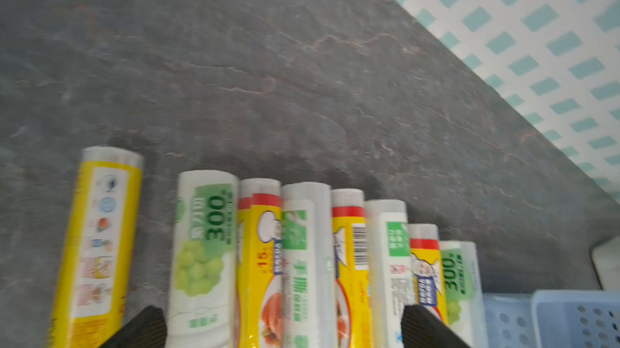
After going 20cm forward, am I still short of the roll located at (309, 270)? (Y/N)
N
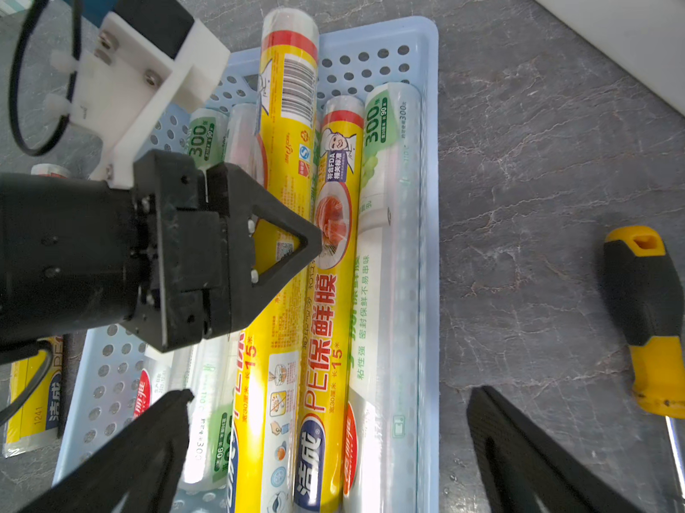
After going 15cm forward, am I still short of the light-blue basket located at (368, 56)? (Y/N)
Y
